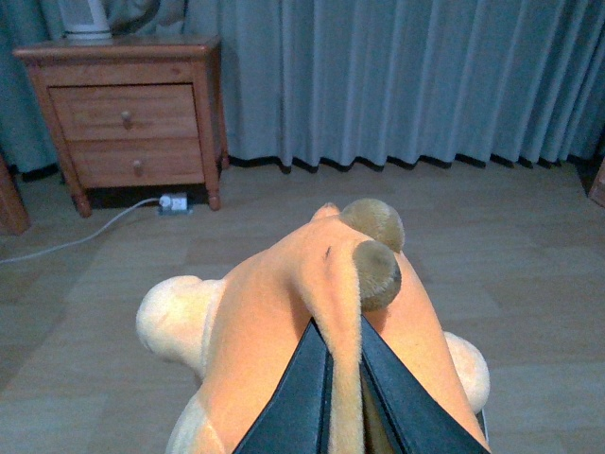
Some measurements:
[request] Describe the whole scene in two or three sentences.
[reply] A plush toy is close to the camera in a dim room, with dark gripper fingers visible at the bottom of the view. Behind it are a wood-look floor, a wooden cabinet with drawers on the left, and long curtains along the back. A pale cable runs across the floor on the left to a small object near the cabinet.
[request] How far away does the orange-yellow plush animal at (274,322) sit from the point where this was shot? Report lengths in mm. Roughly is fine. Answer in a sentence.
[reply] The orange-yellow plush animal at (274,322) is at a depth of 115 mm.
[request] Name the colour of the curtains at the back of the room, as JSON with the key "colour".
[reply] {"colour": "blue-grey"}
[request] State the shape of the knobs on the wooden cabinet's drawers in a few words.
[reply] Small and round
